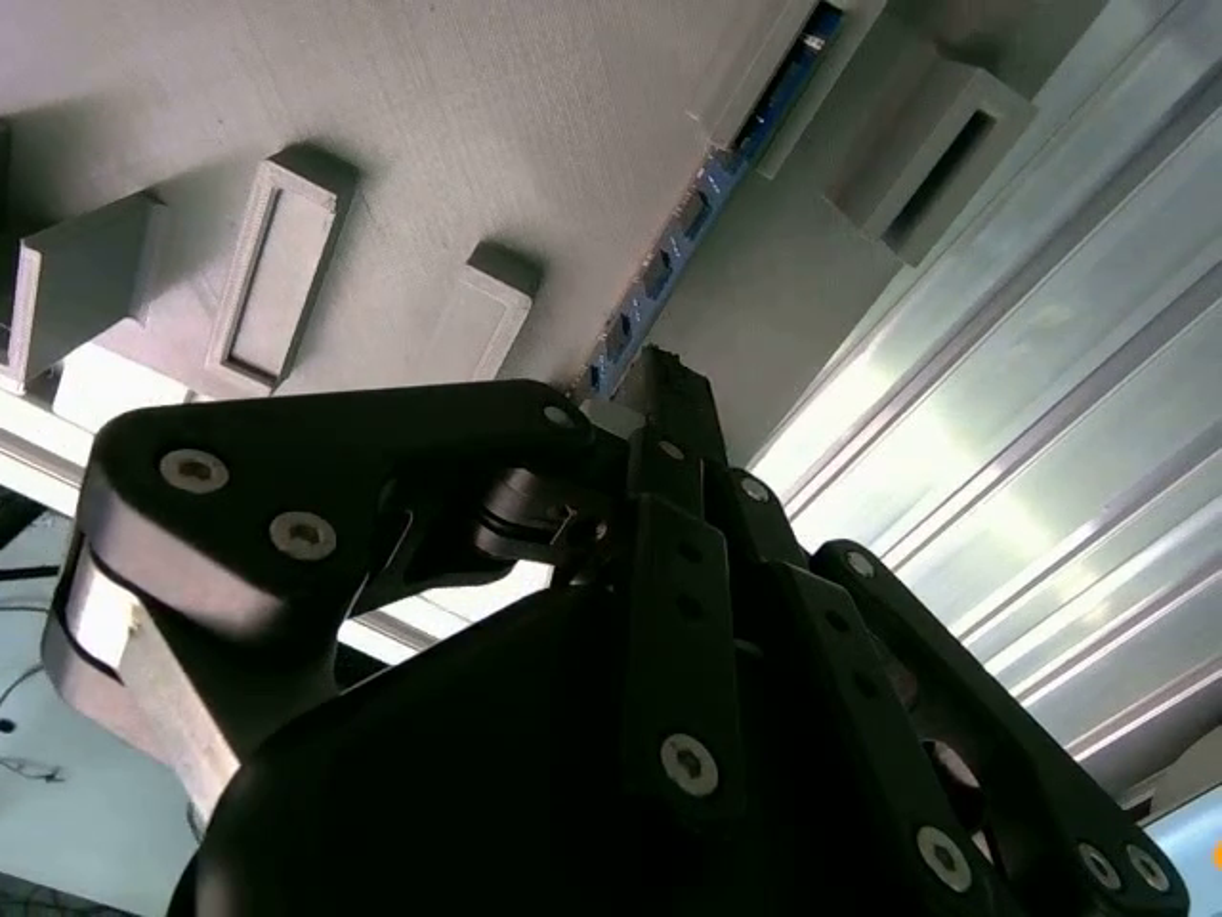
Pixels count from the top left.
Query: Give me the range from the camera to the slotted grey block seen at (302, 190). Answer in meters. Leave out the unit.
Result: 0.162
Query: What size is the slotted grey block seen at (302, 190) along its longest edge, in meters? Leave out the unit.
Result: 0.060
